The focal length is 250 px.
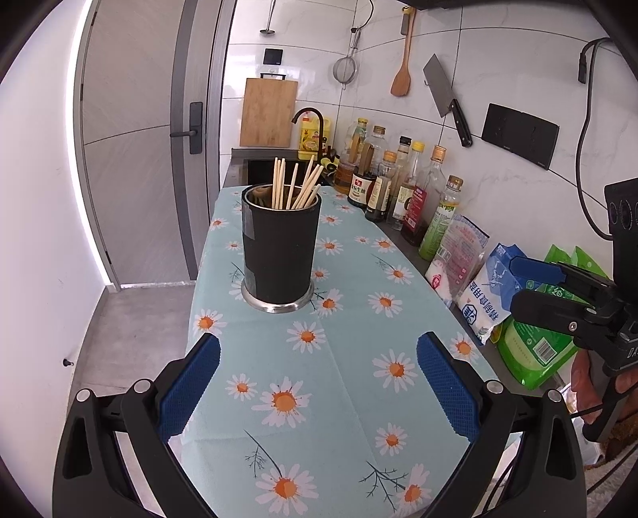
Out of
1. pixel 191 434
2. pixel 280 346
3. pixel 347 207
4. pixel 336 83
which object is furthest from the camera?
pixel 336 83

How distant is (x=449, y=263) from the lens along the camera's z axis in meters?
0.424

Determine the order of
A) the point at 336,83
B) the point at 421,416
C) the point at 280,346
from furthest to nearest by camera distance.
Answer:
1. the point at 336,83
2. the point at 280,346
3. the point at 421,416

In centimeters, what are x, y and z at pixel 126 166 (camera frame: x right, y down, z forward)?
(-106.9, -55.3, 95.5)

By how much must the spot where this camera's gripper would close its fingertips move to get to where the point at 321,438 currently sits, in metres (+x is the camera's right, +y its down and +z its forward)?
(0.002, 0.152, 0.091)

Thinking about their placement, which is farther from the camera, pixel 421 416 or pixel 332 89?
pixel 332 89

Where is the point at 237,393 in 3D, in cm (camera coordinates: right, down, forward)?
(-9.7, 14.9, 25.2)

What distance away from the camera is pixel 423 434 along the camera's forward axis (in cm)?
22.9

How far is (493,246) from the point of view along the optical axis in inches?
16.38

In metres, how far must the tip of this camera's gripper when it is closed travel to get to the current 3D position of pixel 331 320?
0.242

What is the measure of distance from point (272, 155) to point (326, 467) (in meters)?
1.249

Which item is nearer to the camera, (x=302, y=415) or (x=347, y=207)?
(x=302, y=415)

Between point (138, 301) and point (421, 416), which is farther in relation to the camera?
point (138, 301)

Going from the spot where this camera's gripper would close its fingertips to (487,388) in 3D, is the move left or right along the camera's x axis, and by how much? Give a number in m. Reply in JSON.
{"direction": "right", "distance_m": 0.058}

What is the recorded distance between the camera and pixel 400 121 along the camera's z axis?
0.655 metres

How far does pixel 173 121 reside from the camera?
3.023 ft

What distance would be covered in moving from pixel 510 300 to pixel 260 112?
121.9 centimetres

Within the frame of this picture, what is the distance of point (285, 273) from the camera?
13.20 inches

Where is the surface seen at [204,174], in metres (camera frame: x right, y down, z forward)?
(-0.623, -0.496, 1.156)

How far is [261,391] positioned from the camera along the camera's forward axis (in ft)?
0.850

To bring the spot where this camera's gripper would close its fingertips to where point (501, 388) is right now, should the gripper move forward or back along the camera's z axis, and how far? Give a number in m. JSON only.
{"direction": "back", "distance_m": 0.069}

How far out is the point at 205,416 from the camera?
219mm

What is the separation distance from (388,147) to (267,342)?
0.636 m

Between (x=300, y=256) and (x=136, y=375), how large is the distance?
130.3 centimetres

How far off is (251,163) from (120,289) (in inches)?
53.52

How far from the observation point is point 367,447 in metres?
0.216

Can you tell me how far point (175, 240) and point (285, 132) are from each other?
3.014 feet
